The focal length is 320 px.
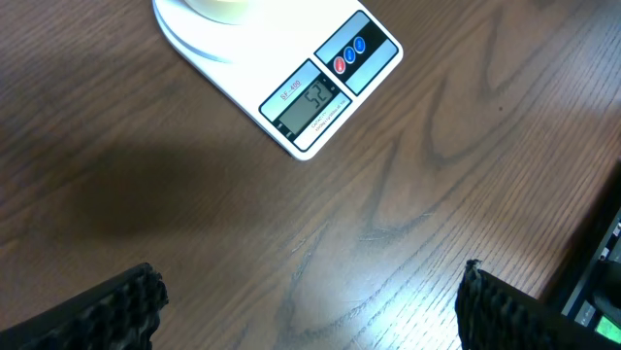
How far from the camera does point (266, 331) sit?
0.257m

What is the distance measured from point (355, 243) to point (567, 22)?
35.0cm

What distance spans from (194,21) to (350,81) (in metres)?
0.142

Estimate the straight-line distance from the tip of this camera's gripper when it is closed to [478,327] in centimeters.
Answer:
4.9

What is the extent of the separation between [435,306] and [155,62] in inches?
13.16

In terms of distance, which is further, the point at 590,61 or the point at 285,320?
the point at 590,61

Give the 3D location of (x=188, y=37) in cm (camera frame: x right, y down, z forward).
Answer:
(-10.3, -11.4, 25.9)

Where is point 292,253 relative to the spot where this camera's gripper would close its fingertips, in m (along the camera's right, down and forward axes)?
(-0.017, 0.033, 0.176)

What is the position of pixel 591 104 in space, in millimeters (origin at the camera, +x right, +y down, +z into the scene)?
(302, -77, 338)

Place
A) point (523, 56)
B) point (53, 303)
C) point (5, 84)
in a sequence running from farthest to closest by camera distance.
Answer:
point (523, 56) → point (5, 84) → point (53, 303)

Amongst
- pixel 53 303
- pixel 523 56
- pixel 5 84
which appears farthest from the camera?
pixel 523 56

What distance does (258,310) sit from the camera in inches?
10.20

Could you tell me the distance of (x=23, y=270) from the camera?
0.243 metres

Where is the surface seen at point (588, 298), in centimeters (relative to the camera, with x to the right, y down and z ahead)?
(24.9, 11.1, 28.2)

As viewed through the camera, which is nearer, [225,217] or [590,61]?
[225,217]

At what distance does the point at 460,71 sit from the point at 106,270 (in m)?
0.375

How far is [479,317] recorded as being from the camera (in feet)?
0.290

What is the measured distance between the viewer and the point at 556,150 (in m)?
0.323

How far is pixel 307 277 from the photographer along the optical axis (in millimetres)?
269

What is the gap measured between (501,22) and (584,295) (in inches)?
11.20

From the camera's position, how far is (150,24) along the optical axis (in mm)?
292

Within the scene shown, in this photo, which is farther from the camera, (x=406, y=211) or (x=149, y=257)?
(x=406, y=211)

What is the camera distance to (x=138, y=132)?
273mm

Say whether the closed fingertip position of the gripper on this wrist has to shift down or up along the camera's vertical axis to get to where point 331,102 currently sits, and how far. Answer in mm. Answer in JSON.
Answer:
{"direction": "up", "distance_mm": 99}

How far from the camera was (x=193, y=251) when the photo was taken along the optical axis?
0.261m

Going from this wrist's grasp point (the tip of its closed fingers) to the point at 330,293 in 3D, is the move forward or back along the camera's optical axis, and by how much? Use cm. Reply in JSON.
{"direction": "forward", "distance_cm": 17.4}

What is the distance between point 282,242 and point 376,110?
15.3cm
